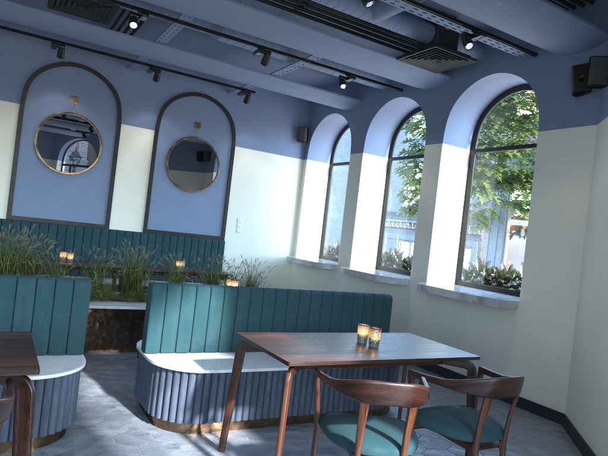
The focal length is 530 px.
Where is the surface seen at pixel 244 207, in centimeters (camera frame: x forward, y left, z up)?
(865, 98, 34)

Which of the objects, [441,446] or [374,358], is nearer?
[374,358]

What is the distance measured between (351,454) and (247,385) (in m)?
1.28

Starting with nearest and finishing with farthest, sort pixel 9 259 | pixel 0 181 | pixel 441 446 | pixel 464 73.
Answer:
pixel 441 446 → pixel 9 259 → pixel 464 73 → pixel 0 181

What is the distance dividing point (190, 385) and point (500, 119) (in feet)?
15.5

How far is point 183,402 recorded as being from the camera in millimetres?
3486

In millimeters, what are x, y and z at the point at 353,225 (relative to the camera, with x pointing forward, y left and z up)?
(7696, -725, 39)

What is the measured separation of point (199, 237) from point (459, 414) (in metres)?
5.88

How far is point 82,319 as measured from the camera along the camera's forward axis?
3.48 meters

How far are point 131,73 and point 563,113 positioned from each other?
576 centimetres

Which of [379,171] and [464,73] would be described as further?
[379,171]

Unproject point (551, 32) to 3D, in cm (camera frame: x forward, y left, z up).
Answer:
(453, -213, 168)

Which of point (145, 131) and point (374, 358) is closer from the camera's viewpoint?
point (374, 358)

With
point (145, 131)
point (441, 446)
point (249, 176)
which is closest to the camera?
point (441, 446)

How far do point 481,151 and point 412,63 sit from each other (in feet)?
4.61

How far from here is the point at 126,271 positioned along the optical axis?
19.5 ft

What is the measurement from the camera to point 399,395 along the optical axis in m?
2.43

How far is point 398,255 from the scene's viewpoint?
7.53m

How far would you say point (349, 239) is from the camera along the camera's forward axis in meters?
7.75

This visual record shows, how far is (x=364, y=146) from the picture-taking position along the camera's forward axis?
25.2ft

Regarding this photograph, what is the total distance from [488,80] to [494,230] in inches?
67.3

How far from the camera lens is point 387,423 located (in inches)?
109

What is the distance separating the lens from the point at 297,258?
8407mm
